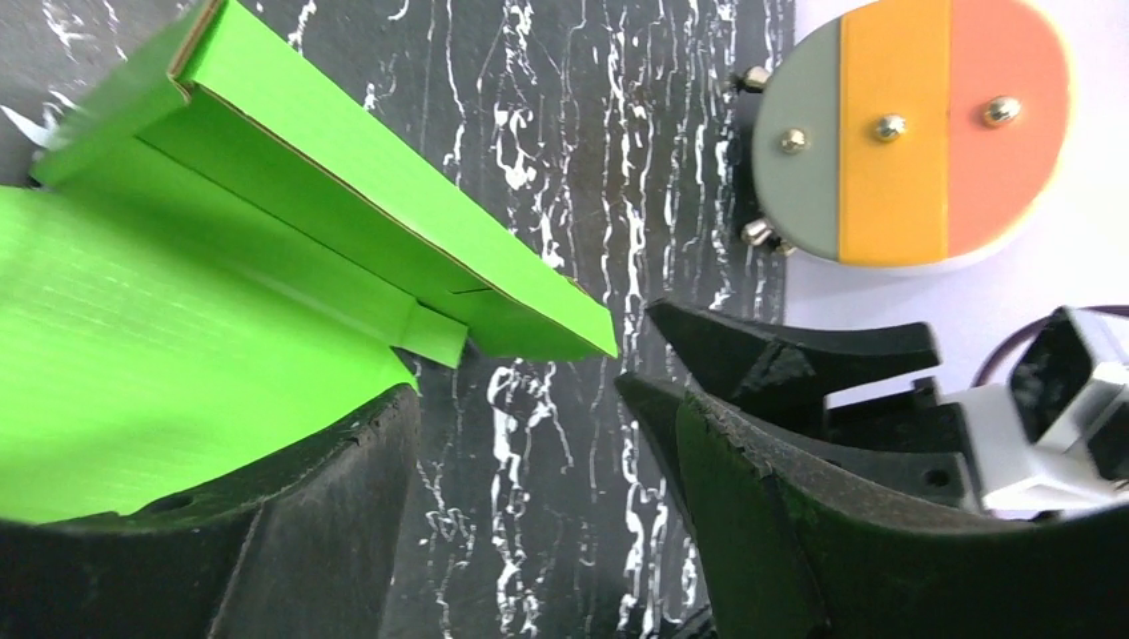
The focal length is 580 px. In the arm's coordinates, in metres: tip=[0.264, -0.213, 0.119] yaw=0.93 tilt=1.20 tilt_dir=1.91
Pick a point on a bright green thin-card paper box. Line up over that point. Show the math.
Bright green thin-card paper box: pixel (245, 245)
Spot straight below the gripper: (315, 374)
Error right in the image ≈ -0.028 m
Error up in the image ≈ 0.043 m
Image right, in the arm's axes = (cos(yaw), sin(yaw)) = (cos(0.93), sin(0.93)) = (0.598, 0.802)
Image up, in the arm's axes = (-sin(yaw), cos(yaw)) = (-0.802, 0.598)
Move = error right * image right + error up * image up = -0.028 * (0.598, 0.802) + 0.043 * (-0.802, 0.598) = (-0.051, 0.003) m
Target = tip + move = (0.264, -0.213) + (-0.051, 0.003) = (0.213, -0.210) m
Distance to move = sqrt((-0.051)^2 + 0.003^2) = 0.051 m
Already lined up (within 0.02 m)? 0.051 >= 0.02, so no
